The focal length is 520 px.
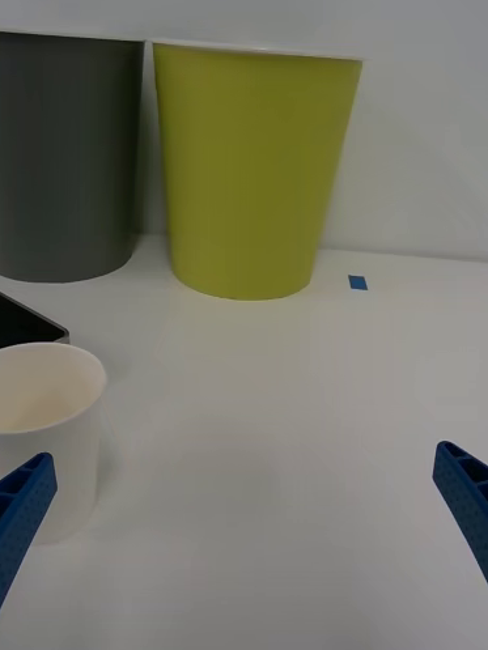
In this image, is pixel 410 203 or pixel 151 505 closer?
pixel 151 505

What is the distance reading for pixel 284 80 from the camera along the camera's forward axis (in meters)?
0.403

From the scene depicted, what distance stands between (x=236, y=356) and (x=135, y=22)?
398 millimetres

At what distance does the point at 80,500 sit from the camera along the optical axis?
0.258 m

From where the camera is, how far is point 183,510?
0.287m

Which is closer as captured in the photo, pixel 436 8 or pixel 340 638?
pixel 340 638

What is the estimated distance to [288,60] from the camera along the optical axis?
0.393 metres

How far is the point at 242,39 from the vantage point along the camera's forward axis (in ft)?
1.832

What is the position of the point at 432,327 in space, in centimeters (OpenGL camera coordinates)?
(18.4, -0.2, -49.9)

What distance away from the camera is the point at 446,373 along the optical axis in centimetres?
43.0

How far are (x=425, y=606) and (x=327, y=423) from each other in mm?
136

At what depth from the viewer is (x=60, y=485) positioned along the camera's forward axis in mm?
242

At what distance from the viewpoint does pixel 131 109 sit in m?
0.490

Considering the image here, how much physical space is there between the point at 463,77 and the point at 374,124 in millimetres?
106

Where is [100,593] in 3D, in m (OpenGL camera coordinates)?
(-0.067, -0.126, -0.241)

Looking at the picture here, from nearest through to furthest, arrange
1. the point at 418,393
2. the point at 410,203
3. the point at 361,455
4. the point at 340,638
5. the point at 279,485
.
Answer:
the point at 340,638, the point at 279,485, the point at 361,455, the point at 418,393, the point at 410,203

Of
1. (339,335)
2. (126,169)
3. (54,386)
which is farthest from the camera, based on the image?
(126,169)

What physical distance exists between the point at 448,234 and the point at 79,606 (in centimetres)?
59.6

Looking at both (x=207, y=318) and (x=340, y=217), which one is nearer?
(x=207, y=318)

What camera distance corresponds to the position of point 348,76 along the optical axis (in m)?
0.432

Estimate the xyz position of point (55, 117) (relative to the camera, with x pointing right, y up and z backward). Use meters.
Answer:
(-0.162, 0.179, -0.435)

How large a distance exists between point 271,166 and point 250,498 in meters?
0.282

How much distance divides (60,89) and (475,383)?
0.422 m
